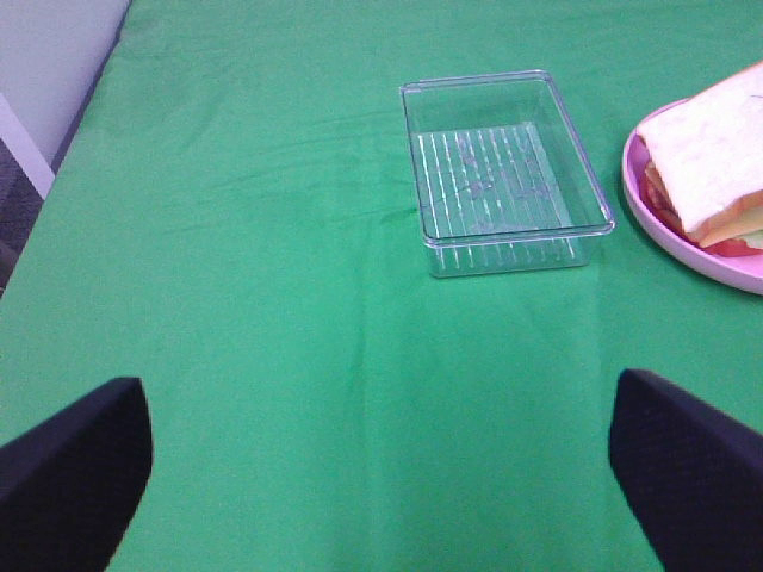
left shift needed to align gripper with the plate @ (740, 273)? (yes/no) No
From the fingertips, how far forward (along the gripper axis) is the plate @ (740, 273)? Approximately 0.266 meters
